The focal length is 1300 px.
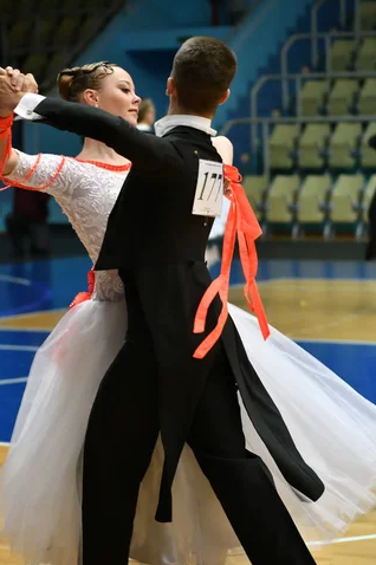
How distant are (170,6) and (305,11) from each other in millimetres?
2153

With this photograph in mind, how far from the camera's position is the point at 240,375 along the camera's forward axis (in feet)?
11.3

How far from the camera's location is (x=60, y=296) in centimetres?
1299

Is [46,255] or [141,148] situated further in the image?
[46,255]

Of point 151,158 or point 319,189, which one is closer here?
point 151,158

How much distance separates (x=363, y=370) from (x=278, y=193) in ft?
31.5

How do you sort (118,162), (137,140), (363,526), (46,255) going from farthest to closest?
1. (46,255)
2. (363,526)
3. (118,162)
4. (137,140)

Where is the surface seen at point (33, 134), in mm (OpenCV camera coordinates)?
(-2445, -2351, 20588)

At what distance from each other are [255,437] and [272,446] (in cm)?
26

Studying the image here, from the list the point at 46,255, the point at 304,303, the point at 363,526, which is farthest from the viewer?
the point at 46,255

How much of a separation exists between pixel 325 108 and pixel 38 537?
622 inches

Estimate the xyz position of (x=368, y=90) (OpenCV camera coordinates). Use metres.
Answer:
(2.55, -2.71, 18.36)

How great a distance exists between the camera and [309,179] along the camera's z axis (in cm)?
1786

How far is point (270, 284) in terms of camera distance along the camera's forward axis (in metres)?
13.6

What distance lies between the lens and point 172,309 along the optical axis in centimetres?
339

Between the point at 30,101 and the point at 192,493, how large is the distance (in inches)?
46.2

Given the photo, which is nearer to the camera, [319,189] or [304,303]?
[304,303]

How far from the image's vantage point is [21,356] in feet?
30.5

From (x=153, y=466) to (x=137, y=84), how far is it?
17.5 meters

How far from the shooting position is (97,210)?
12.5ft

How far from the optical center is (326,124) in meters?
18.4

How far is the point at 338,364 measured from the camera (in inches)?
342

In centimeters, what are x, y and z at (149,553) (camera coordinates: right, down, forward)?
(-11, 77, 367)
